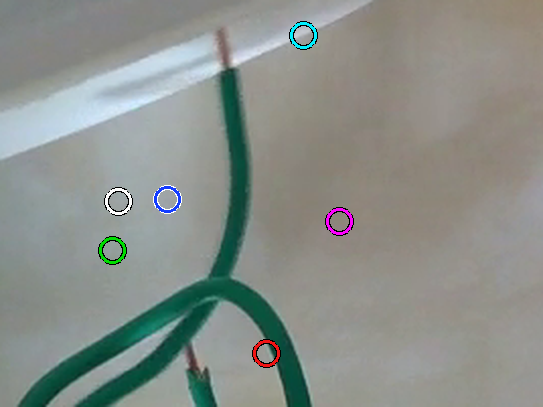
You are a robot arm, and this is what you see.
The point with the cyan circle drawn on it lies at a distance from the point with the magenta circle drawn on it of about thirty-four millimetres.
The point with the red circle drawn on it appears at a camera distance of one hundred thirty-four millimetres.
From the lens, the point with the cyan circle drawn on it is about one hundred forty-three millimetres away.
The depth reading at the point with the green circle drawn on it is one hundred thirty-four millimetres.
